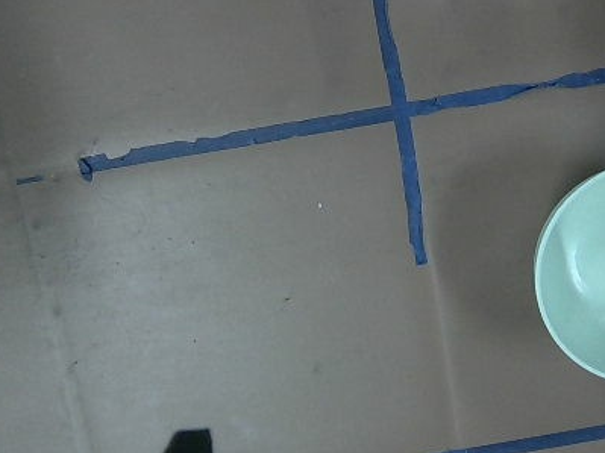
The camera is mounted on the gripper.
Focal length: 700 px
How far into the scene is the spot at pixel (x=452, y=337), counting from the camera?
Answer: 46.6 cm
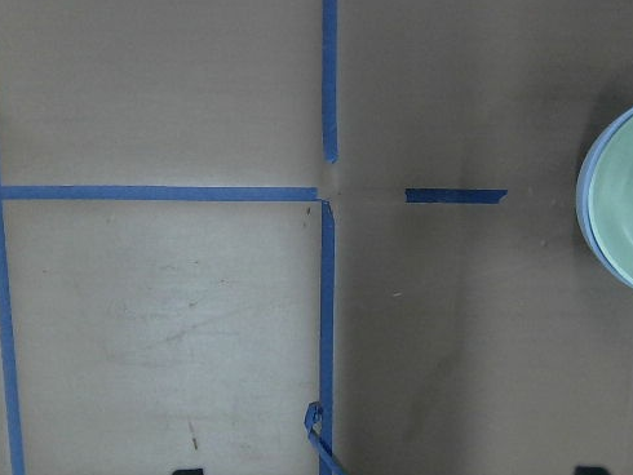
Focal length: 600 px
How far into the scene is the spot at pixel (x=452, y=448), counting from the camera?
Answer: 46.2 cm
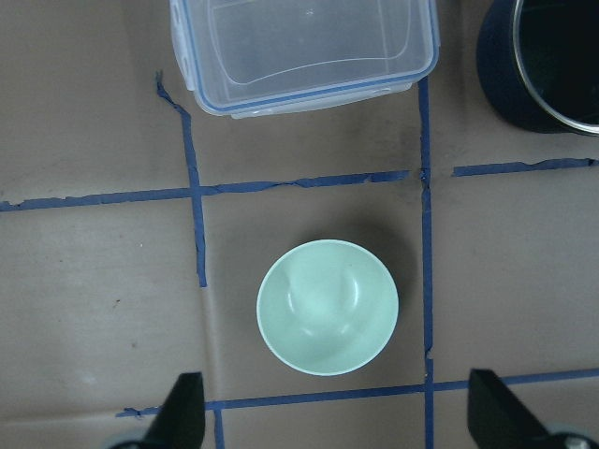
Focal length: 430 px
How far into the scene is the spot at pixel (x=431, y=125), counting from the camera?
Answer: 43.9 cm
